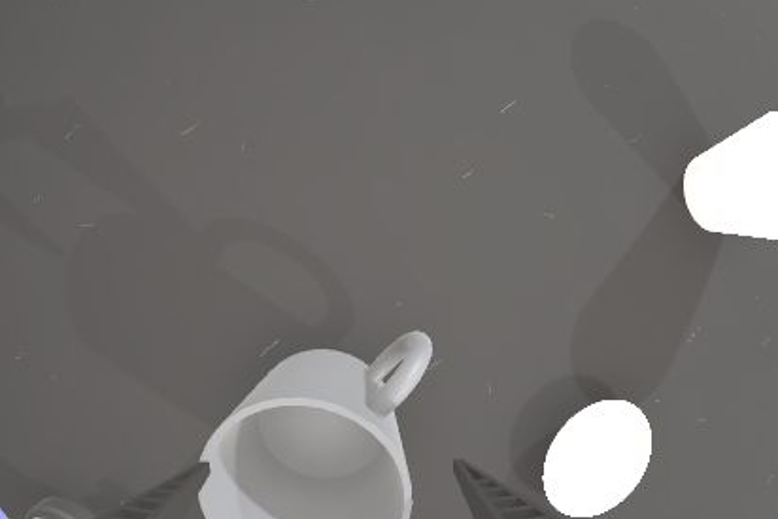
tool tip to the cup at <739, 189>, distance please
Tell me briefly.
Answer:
272 mm.
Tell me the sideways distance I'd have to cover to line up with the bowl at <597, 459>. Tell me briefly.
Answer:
Probably 176 mm to the right.
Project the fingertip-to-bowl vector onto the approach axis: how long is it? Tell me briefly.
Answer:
Something like 100 mm.
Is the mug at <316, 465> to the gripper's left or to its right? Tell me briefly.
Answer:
From what I can see, left.
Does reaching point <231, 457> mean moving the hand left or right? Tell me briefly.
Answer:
Left.
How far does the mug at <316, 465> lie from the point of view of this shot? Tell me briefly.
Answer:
It's about 257 mm away.
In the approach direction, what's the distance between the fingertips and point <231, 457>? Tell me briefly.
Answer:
45 mm ahead.
